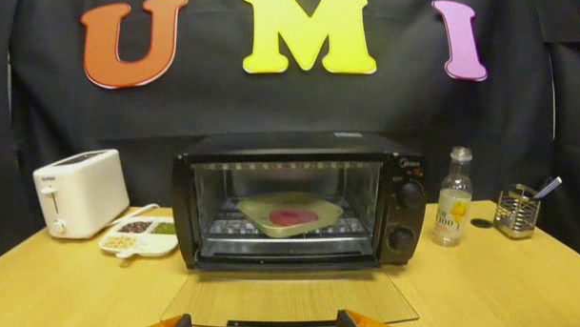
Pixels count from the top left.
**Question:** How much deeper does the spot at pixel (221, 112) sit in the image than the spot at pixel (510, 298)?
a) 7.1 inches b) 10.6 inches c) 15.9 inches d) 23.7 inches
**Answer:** c

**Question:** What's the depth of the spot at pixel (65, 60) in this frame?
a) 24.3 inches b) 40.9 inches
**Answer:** a

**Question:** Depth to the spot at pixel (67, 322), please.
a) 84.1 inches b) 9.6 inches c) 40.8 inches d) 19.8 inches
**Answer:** b

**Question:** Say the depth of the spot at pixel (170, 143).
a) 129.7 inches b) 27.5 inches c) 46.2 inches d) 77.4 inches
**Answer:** b

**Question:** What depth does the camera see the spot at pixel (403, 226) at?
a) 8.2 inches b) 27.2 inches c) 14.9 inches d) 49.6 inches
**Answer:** c

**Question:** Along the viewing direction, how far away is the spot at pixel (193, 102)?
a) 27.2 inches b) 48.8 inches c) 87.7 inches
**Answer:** a

